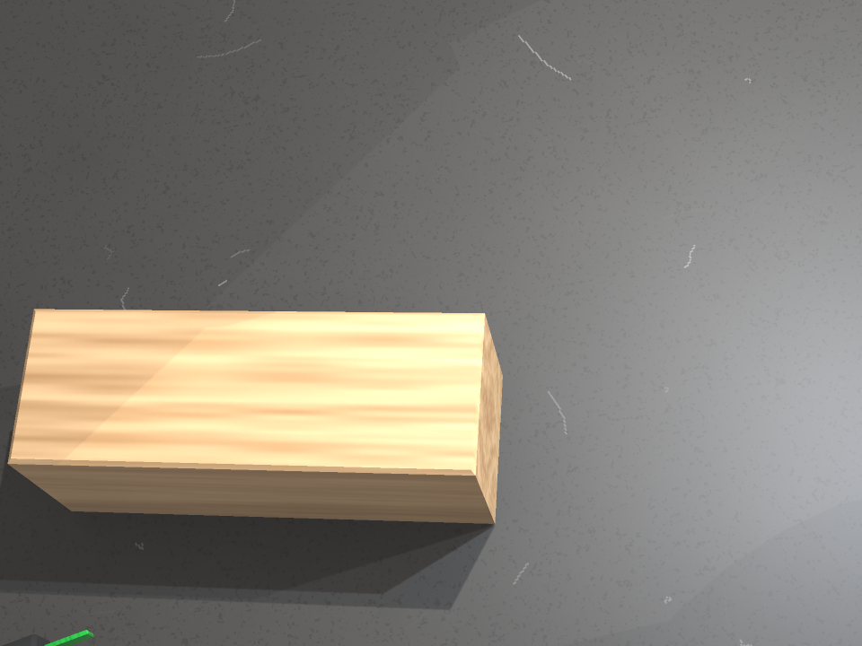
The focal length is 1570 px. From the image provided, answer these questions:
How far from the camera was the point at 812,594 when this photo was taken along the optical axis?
1.726 feet

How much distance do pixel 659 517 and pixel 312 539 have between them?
122 millimetres

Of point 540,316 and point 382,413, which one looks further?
point 540,316

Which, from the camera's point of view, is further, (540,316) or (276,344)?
(540,316)

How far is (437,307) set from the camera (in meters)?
0.584

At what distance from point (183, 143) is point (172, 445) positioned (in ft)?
0.529

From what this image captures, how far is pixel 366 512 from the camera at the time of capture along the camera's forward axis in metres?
0.546

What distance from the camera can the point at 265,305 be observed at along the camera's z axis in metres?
0.594

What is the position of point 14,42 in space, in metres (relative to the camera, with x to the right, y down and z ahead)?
(-0.174, -0.117, 0.655)

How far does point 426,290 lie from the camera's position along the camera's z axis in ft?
1.926

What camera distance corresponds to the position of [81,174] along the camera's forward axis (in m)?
0.627

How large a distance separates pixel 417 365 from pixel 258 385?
53mm

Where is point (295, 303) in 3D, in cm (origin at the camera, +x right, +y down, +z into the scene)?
(-5.1, -0.7, 59.3)

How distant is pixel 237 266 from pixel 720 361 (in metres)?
0.185

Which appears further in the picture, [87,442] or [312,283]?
[312,283]

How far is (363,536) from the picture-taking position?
1.822 feet

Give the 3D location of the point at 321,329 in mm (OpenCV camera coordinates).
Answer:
(-36, 2, 518)

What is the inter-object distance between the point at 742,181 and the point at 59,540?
284mm

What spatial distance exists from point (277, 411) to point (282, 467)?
19mm

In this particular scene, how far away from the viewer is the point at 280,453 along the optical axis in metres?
0.504

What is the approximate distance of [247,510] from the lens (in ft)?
1.820
